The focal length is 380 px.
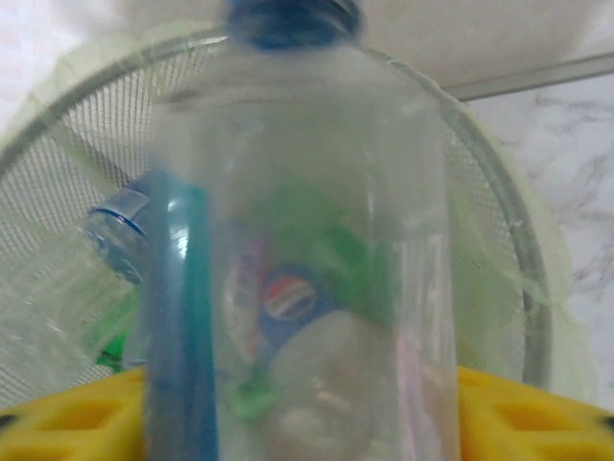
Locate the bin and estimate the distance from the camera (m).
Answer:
(58, 163), 0.207 m

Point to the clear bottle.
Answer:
[307, 192]

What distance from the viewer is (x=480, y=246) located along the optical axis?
139 mm

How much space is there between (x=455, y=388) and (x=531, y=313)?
63 mm

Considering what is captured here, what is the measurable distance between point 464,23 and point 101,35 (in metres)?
0.383

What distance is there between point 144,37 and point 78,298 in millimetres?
162

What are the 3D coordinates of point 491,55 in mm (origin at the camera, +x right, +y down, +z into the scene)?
(227, -219, 460)

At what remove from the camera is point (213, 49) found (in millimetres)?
195

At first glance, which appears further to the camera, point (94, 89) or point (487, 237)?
point (94, 89)

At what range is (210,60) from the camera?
0.200 metres

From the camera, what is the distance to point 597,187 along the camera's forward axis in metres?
0.413

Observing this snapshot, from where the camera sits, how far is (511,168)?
0.463 ft

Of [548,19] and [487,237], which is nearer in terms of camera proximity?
[487,237]

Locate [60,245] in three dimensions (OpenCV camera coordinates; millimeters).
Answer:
(-148, 7, 226)

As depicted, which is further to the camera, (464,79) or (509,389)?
(464,79)

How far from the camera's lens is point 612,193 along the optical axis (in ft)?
1.339

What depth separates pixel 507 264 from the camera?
130mm

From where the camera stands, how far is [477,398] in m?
0.070

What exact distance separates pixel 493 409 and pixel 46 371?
9.36 inches
